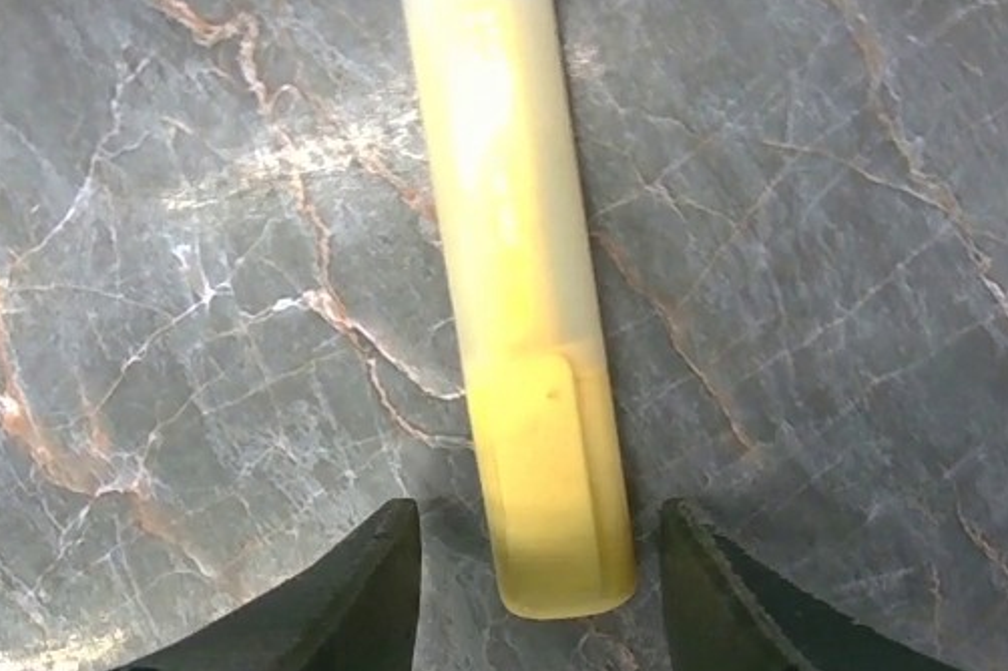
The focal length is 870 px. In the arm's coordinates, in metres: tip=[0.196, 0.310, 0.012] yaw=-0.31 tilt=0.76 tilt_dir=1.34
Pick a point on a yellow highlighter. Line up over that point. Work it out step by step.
Yellow highlighter: at (545, 358)
Where the gripper would land: (540, 514)
Offset right in the picture ~ 0.002 m
Offset up in the picture ~ 0.028 m
Picture right, in the arm's axes = (cos(yaw), sin(yaw)) = (cos(-0.31), sin(-0.31)) = (0.952, -0.305)
Picture up, in the arm's axes = (-sin(yaw), cos(yaw)) = (0.305, 0.952)
Move = offset right * picture right + offset up * picture up = 0.002 * (0.952, -0.305) + 0.028 * (0.305, 0.952) = (0.010, 0.026) m
Goal = tip + move = (0.196, 0.310) + (0.010, 0.026) = (0.206, 0.336) m
Distance to move = sqrt(0.010**2 + 0.026**2) = 0.028 m
Lined up before the move (within 0.02 m)? 0.028 >= 0.02, so no
